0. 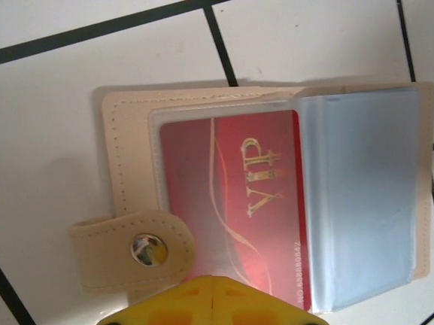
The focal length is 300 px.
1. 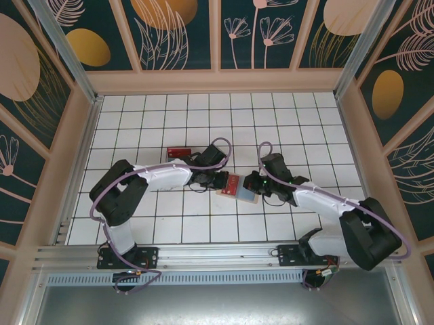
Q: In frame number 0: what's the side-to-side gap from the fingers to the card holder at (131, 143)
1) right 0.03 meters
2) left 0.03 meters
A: 2
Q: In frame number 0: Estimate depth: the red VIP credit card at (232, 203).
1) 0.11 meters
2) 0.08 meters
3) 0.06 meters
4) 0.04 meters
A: 1
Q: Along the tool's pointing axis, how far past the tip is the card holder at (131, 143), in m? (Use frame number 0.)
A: 0.03 meters
